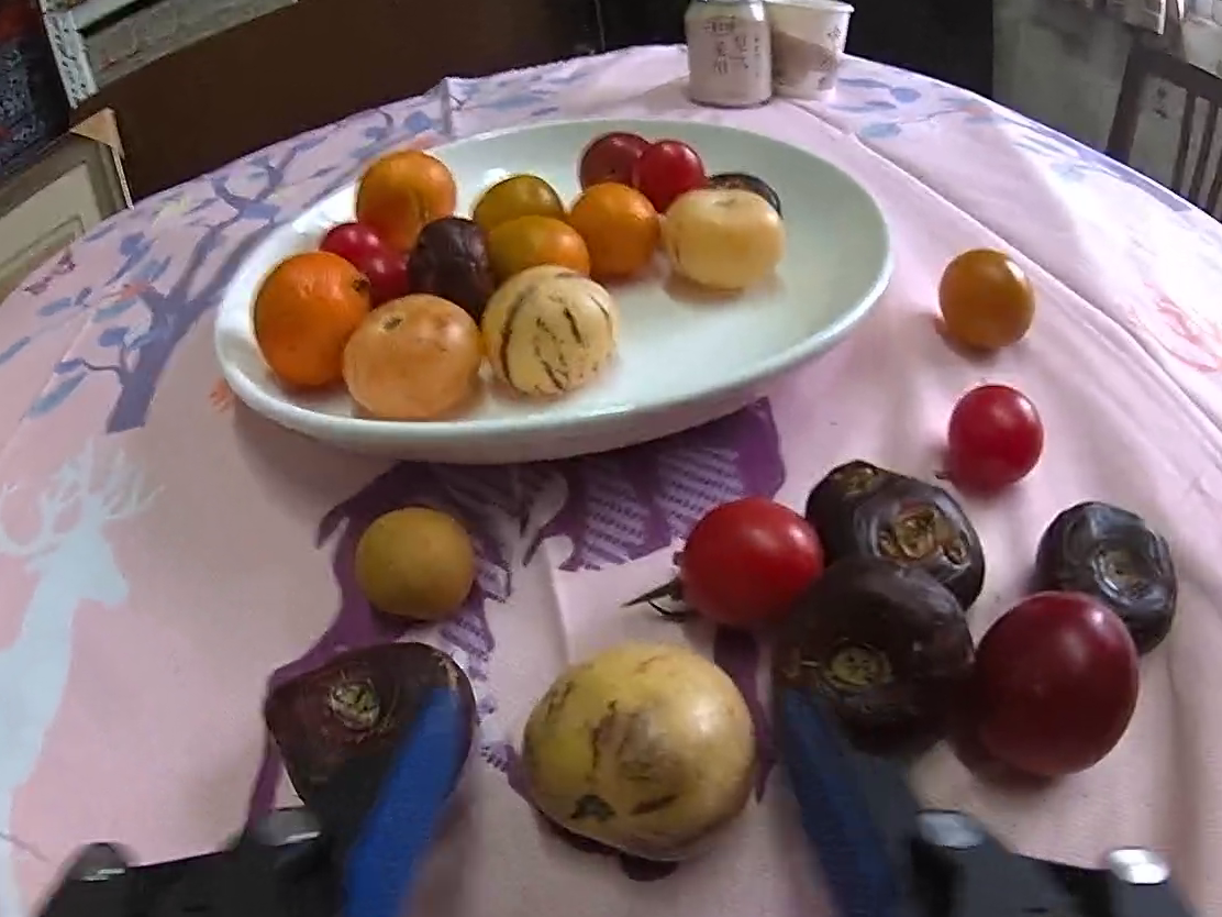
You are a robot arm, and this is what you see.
1. A rangefinder aimed at the small yellow fruit at pixel x=415, y=563 accidentally measured the yellow striped melon instead. Is the resulting reading for the small yellow fruit at pixel x=415, y=563 too low or too high?
too low
2. To widen the gap between the small yellow fruit at pixel x=415, y=563 and the yellow striped melon, which way in the picture should the small yellow fruit at pixel x=415, y=563 be slid, right or left?
left
3. Towing the yellow striped melon and the small yellow fruit at pixel x=415, y=563 away from the lens together, is the yellow striped melon the trailing one?
yes
4. If this photo were flipped top-to-bottom, which side of the dark red plum would the small yellow fruit at pixel x=415, y=563 be on: left or right?
left
5. Viewed from the camera, which direction does the yellow striped melon move if it trades places with the dark red plum: right or left?
right
6. Which side of the photo, top or bottom, should a crop start from so that the dark fruit at pixel x=347, y=715 disappears before the small yellow fruit at pixel x=415, y=563?
bottom
